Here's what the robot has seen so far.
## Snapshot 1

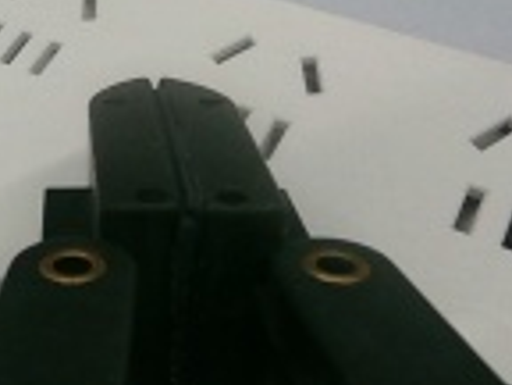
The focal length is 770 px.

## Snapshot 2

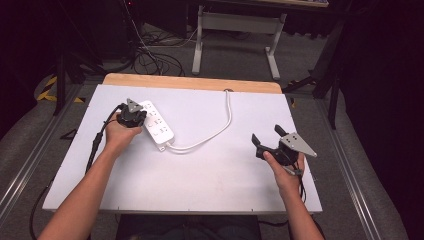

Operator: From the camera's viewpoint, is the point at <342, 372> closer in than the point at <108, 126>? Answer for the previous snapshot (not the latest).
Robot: yes
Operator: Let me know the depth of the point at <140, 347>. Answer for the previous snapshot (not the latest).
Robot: 3.4 inches
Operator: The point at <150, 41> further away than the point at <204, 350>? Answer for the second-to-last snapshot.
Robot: yes
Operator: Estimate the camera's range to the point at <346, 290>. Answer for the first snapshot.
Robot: 3.0 inches
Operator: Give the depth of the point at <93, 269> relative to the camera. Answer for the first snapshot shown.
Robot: 2.9 inches
